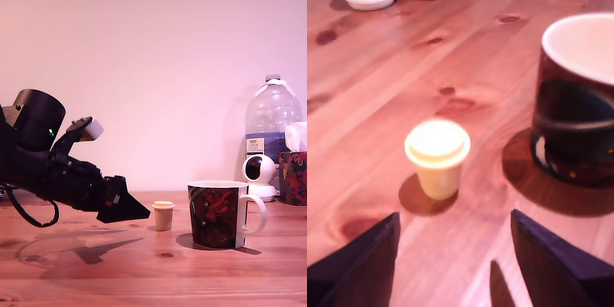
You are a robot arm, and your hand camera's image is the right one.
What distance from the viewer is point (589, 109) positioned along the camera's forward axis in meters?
0.144

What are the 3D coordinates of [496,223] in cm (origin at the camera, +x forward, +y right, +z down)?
(16.9, 2.1, 4.0)

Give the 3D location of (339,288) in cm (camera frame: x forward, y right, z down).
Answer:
(7.7, -3.2, 3.6)

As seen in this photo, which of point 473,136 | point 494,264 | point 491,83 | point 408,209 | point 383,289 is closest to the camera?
point 383,289

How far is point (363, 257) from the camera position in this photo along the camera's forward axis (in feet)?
0.297

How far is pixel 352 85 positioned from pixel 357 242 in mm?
208

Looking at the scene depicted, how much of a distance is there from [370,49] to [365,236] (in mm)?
274

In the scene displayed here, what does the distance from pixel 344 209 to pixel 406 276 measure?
58 millimetres

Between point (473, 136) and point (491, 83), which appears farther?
point (491, 83)

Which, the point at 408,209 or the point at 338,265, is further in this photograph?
the point at 408,209

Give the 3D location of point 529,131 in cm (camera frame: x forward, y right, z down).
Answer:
(22.6, 5.2, -1.7)

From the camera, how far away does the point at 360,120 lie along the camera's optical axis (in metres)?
0.234

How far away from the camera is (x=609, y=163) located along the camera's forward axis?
0.546 feet

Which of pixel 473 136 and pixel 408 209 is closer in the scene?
pixel 408 209

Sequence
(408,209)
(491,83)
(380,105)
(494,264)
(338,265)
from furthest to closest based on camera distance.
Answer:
(491,83) → (380,105) → (408,209) → (494,264) → (338,265)

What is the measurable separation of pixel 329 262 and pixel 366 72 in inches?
9.43

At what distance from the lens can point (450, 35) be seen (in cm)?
34.8

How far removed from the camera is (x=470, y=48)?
0.325 meters

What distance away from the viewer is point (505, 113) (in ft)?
0.795

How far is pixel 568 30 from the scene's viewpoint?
0.180 m

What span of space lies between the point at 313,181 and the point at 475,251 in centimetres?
11.5

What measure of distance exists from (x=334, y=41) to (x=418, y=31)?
3.99 inches

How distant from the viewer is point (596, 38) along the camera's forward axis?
7.39 inches
